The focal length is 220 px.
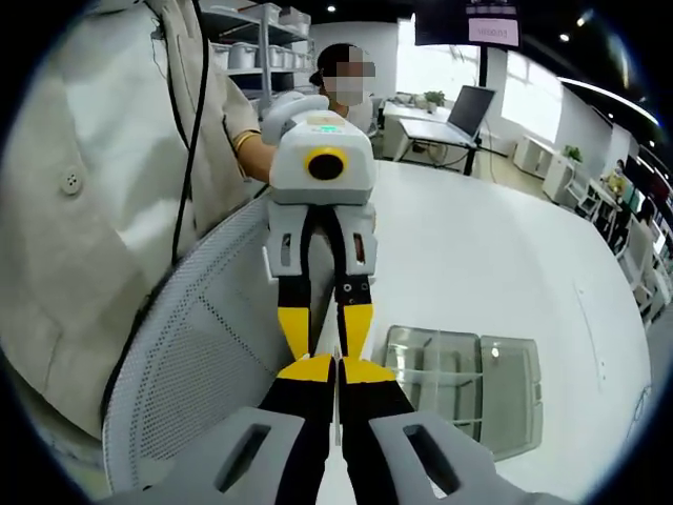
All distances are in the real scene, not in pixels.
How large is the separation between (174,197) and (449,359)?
35.6 cm

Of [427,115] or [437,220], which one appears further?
[427,115]

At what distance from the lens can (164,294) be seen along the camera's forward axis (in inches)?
5.87

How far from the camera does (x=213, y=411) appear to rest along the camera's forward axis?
0.500 ft

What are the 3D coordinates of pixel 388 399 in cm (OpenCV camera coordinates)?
(1.9, 5.1, 6.7)

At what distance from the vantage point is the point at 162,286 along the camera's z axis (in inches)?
5.93

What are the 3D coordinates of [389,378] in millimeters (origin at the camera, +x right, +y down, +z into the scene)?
(22, 50, 81)

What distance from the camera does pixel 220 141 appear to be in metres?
0.20

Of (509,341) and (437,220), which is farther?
(437,220)

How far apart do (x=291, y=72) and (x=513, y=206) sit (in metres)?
2.57

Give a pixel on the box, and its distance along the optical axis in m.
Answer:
(463, 383), 0.203 m

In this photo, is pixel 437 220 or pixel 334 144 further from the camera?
pixel 437 220

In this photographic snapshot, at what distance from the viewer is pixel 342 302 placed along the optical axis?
0.15 meters

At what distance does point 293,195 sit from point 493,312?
13.22 inches

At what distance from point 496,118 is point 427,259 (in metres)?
4.72

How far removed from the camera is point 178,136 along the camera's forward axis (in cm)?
14.1

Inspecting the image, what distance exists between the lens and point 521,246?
39.2 centimetres

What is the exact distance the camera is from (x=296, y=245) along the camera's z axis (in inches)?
6.12
